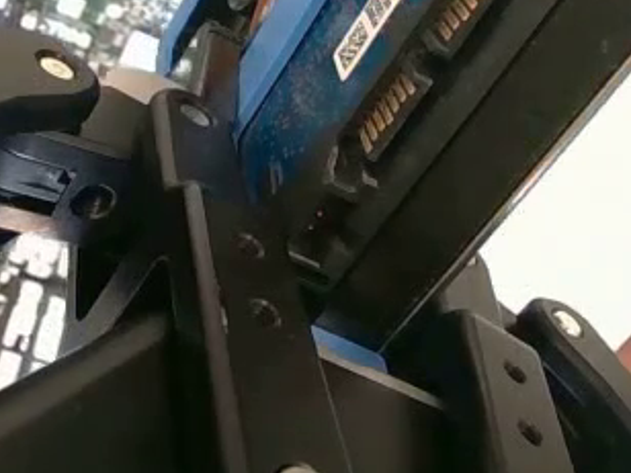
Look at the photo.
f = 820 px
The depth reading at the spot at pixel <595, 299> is 68.5 cm.
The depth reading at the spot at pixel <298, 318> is 8.7 cm.
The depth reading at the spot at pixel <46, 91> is 9.7 cm.
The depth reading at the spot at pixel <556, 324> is 12.2 cm.
